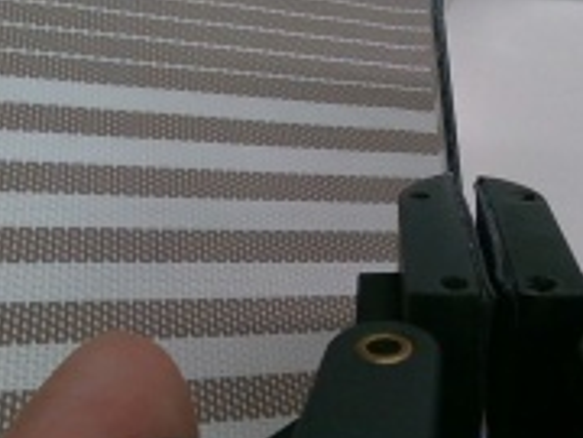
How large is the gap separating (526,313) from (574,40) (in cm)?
11.8

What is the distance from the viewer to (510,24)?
167 mm

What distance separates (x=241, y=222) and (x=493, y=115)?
8.6 cm

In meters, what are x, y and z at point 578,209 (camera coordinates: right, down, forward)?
(0.065, -0.002, 0.152)

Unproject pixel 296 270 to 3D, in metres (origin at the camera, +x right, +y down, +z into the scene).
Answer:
(0.002, 0.015, 0.207)

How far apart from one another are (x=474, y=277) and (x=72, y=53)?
0.644 ft

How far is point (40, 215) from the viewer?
0.660 feet

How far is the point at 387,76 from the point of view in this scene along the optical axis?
0.272 meters

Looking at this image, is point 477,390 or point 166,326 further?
point 166,326

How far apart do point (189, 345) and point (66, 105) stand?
8.9cm

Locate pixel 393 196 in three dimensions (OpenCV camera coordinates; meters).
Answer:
(0.035, -0.008, 0.233)

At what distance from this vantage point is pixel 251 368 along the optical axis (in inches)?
7.31

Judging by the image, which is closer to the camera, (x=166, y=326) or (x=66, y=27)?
(x=166, y=326)

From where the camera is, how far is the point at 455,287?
7.9 centimetres

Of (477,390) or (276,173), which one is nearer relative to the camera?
(477,390)

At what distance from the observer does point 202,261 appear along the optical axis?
0.664 ft

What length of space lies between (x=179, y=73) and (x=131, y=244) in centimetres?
7.3

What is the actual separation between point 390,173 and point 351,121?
26 mm

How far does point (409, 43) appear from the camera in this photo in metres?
0.289

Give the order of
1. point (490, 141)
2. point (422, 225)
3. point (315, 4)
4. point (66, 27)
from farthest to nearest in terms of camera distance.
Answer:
point (315, 4) → point (66, 27) → point (490, 141) → point (422, 225)

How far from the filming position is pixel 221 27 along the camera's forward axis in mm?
268

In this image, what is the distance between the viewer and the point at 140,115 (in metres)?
0.231

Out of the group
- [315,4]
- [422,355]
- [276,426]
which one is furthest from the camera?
[315,4]
